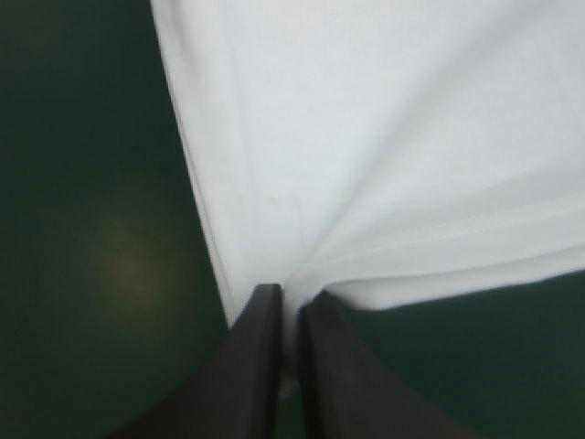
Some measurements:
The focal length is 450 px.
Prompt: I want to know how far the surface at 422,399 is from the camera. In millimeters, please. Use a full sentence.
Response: Relative to the camera, the surface at 422,399 sits at a depth of 67 mm.

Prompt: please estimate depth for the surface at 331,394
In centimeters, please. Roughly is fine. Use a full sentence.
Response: Measured from the camera, the surface at 331,394 is 7 cm away.

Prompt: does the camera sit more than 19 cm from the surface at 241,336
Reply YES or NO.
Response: NO

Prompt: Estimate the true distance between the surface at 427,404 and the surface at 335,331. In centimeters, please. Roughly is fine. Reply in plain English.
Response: Straight-line distance, the surface at 427,404 to the surface at 335,331: 3 cm.

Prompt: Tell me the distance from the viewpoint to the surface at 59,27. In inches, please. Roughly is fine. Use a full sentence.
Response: The z-distance from the camera to the surface at 59,27 is 9 in.

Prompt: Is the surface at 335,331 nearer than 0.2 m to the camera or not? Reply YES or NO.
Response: YES

